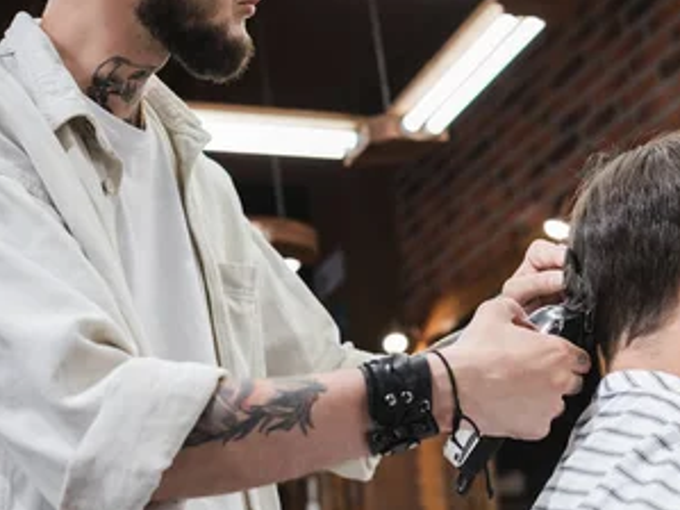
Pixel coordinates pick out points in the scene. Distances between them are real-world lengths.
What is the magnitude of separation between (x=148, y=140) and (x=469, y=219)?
4358mm

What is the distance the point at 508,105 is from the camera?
18.1 ft

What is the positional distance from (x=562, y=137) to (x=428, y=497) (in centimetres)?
191

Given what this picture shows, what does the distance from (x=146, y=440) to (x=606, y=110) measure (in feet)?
13.3

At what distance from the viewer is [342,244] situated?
637cm

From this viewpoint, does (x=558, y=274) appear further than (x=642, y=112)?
No

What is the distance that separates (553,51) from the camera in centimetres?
517

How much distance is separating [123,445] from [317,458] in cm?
18

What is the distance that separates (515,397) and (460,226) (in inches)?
186

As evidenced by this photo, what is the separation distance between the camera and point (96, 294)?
3.62 feet

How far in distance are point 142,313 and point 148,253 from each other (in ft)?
0.25

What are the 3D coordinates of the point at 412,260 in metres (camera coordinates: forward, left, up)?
(6.22, -0.37, -0.03)

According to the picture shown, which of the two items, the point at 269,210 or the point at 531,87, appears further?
the point at 269,210

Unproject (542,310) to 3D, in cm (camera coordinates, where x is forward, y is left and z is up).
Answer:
(132, -22, -6)

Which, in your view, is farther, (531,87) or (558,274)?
(531,87)

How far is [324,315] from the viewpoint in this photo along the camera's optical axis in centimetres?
162

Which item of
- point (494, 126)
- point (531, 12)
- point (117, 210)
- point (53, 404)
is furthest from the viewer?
point (494, 126)

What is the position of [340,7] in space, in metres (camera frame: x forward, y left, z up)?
(5.61, 0.00, 1.12)

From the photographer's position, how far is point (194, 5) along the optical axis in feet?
4.37

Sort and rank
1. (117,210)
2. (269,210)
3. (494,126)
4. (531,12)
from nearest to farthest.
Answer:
(117,210) → (531,12) → (494,126) → (269,210)

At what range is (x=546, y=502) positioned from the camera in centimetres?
122

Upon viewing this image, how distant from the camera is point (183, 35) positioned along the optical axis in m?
1.34

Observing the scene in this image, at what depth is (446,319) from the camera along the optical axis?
19.0 feet
